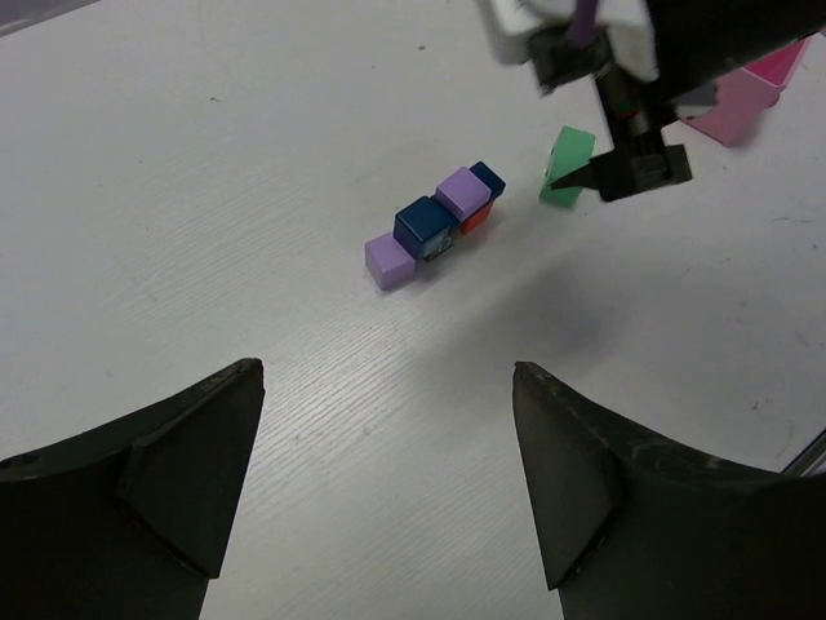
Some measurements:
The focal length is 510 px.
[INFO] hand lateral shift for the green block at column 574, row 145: 14.9 cm to the right.
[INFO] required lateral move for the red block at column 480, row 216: Right.
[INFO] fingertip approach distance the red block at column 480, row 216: 23.7 cm.
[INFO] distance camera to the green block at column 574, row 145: 42.9 cm.
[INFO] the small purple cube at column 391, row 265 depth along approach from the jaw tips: 18.5 cm.
